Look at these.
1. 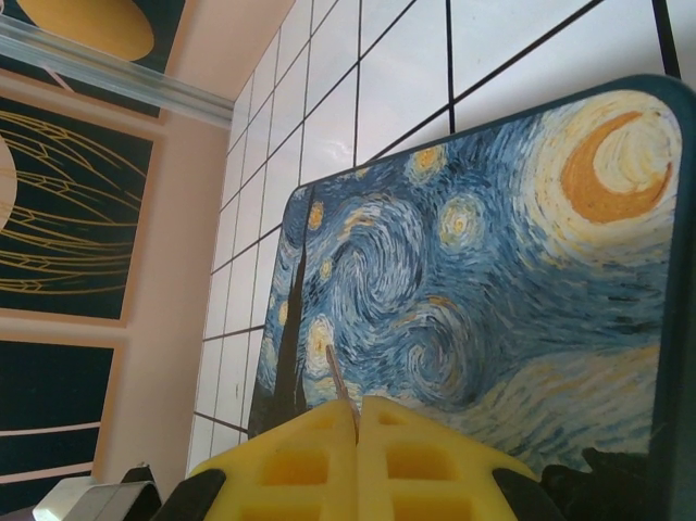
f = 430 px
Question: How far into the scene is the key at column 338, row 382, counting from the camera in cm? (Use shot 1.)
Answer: Estimated at 14 cm.

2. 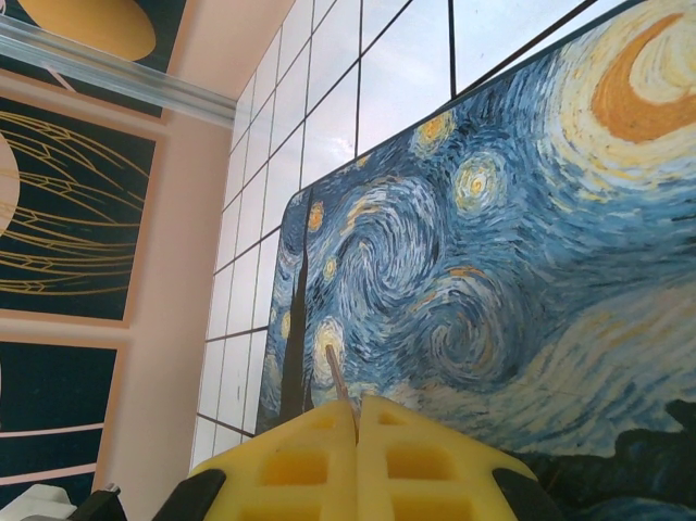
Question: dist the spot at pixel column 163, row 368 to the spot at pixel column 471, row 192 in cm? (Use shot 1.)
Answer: My estimate is 65 cm.

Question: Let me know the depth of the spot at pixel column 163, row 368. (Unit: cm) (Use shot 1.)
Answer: It's roughly 66 cm from the lens.

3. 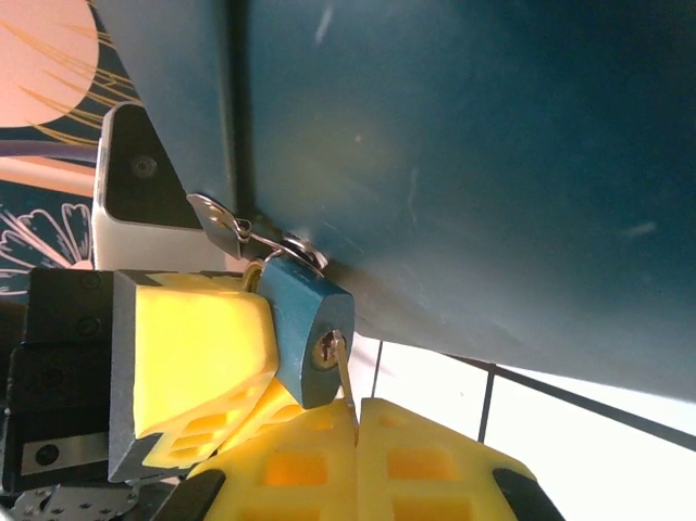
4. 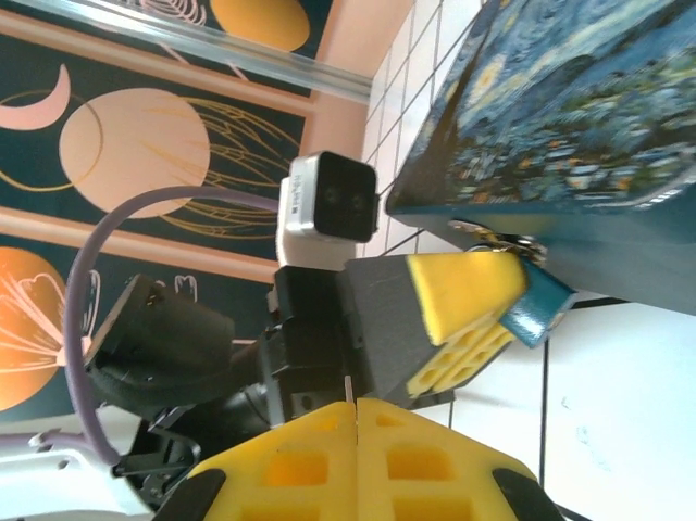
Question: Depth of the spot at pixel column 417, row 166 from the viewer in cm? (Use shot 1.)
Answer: The camera is 13 cm from the spot at pixel column 417, row 166.

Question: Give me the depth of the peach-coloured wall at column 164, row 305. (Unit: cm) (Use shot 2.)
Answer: Its depth is about 67 cm.

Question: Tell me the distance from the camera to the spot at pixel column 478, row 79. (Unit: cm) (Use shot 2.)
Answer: It's roughly 21 cm from the lens.

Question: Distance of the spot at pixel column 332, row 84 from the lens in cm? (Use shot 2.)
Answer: About 38 cm.

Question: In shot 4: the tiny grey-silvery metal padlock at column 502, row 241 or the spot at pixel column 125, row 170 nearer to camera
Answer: The nearer one is the tiny grey-silvery metal padlock at column 502, row 241.

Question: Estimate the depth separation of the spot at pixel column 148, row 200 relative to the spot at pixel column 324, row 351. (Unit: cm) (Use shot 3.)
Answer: My estimate is 7 cm.

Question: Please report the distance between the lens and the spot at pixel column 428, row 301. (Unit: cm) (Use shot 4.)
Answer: Roughly 15 cm.

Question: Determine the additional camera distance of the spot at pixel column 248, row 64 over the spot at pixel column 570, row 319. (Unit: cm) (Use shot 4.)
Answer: Roughly 62 cm farther from the camera.

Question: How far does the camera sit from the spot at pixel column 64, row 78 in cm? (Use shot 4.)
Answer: The depth is 76 cm.

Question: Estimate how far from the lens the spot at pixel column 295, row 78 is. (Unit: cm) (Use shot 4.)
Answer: Looks like 86 cm.

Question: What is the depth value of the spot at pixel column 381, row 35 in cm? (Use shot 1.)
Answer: The spot at pixel column 381, row 35 sits about 32 cm away.

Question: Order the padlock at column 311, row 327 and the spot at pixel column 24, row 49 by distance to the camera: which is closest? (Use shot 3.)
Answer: Going with the padlock at column 311, row 327.

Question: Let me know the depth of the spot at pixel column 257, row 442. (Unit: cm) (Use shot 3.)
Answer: It's roughly 7 cm from the lens.

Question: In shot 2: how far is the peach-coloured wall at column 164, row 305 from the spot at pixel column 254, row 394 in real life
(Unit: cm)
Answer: Somewhere around 33 cm.

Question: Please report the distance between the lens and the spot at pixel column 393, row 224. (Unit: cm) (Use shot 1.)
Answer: Its depth is about 13 cm.

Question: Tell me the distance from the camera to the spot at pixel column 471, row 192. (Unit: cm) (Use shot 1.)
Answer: Looks like 11 cm.

